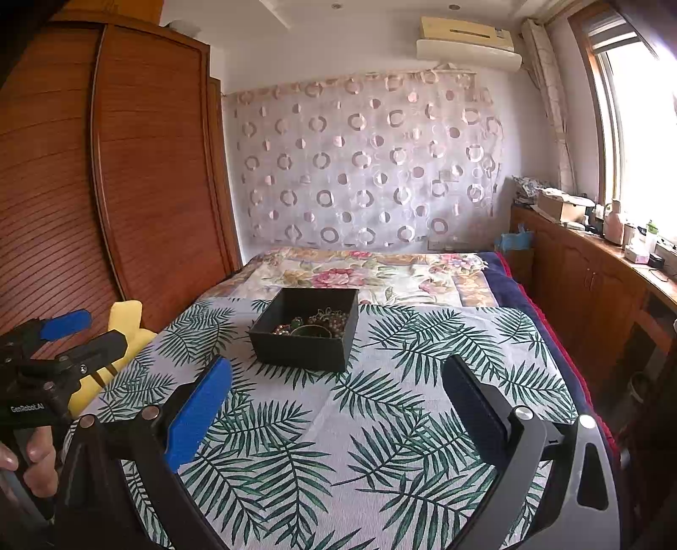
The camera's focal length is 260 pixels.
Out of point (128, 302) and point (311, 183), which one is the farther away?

point (311, 183)

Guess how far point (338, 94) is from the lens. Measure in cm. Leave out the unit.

168

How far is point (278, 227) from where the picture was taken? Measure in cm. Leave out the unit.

228

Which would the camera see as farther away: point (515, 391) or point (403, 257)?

point (403, 257)

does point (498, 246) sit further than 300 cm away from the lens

nope

